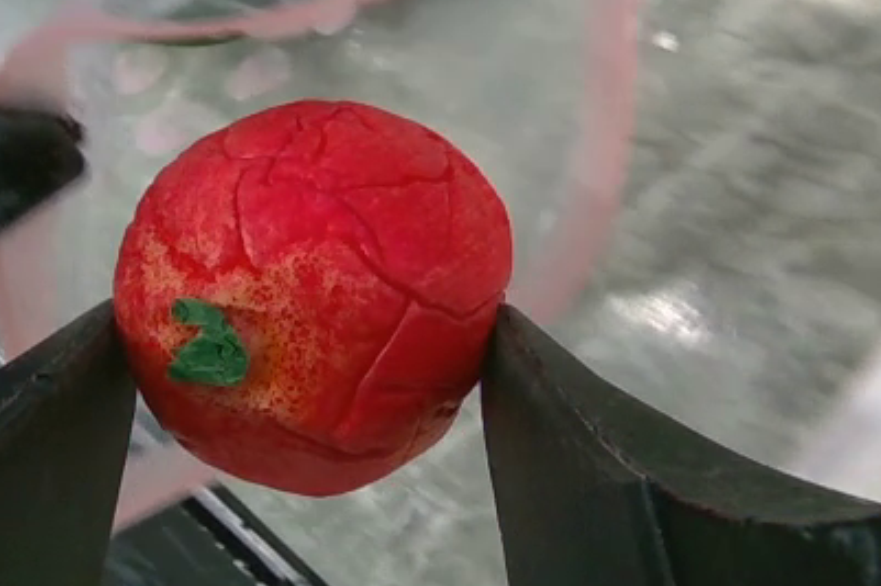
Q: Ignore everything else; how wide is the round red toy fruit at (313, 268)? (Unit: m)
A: 0.055
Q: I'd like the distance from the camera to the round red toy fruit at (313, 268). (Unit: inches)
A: 4.6
